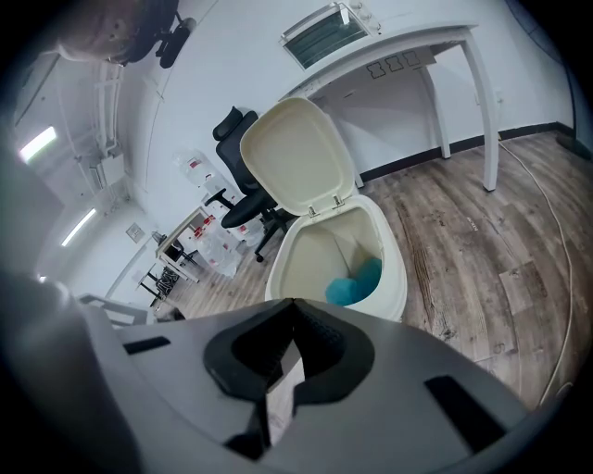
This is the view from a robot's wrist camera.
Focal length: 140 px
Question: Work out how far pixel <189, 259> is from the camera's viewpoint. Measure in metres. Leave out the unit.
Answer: 3.027

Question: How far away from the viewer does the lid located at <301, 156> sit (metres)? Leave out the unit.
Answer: 0.272

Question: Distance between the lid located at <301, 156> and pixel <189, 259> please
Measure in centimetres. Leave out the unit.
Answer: 395.5

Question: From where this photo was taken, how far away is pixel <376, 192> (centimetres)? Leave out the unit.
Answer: 90.4

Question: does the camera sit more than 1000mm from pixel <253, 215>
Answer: no

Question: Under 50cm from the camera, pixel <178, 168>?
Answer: no

